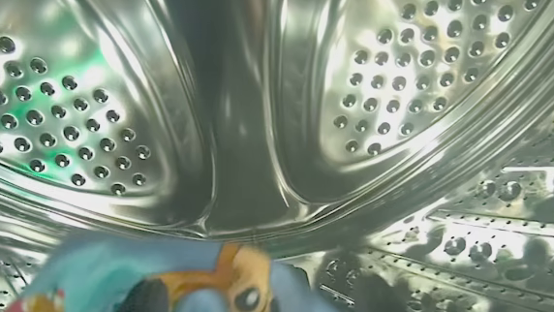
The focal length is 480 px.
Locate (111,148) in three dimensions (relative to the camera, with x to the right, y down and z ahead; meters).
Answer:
(-0.110, -0.004, 0.319)

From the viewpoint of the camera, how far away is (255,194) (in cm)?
33.9

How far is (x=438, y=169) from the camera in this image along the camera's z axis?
1.059ft

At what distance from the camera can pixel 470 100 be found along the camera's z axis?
0.313 metres

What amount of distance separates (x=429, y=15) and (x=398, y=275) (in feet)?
0.520

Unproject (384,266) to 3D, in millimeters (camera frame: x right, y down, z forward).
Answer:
(70, 73, 304)

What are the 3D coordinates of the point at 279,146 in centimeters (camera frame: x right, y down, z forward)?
(0.2, -0.5, 32.2)

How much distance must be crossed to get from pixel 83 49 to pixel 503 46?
0.252 meters

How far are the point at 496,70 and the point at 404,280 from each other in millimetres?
144

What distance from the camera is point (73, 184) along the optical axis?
326mm

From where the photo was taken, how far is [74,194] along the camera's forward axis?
327mm

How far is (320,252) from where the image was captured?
34.5 cm

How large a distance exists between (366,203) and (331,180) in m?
0.030

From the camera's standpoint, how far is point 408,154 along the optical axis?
32.9 cm

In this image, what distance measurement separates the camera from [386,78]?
30.9 centimetres

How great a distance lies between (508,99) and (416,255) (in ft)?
0.378

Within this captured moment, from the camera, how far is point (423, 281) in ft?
0.934

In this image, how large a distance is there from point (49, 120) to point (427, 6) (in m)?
0.242
